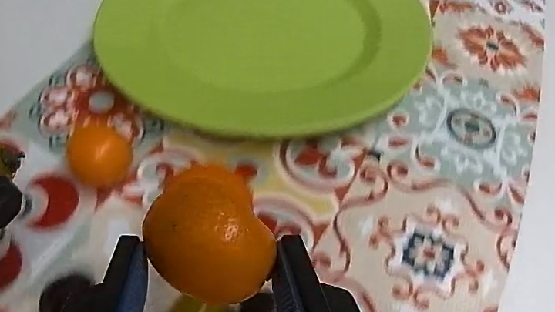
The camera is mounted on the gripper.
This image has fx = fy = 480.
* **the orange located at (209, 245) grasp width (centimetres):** 3.3
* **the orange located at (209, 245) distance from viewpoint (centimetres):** 10.7
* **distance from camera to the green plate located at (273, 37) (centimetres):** 30.4
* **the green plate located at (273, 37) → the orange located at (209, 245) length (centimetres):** 21.7
